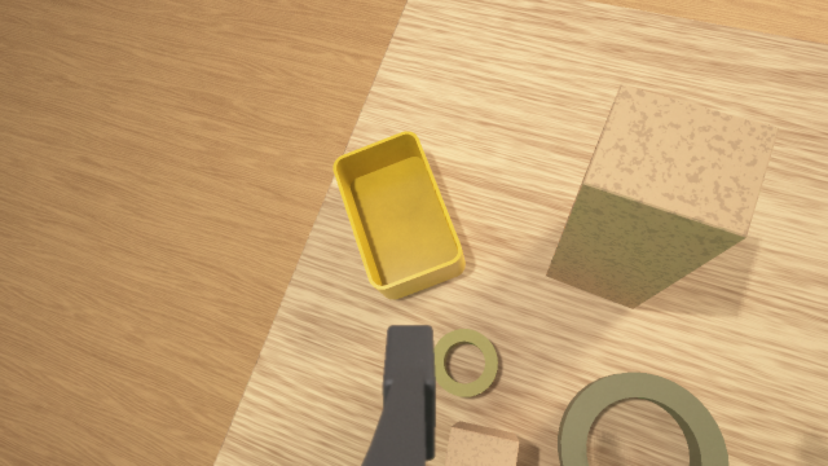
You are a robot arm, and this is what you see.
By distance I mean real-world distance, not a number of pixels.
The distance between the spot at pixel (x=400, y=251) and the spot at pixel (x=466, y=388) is 13 cm.
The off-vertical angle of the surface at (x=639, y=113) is 90°.
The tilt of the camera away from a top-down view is 19°.
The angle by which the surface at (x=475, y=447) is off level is 0°.
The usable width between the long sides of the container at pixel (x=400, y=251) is 7 cm.
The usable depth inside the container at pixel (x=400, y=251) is 4 cm.
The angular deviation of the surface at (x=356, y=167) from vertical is 0°.
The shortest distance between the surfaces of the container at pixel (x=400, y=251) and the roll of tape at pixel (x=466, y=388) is 4 cm.
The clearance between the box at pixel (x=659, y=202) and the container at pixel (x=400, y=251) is 7 cm.
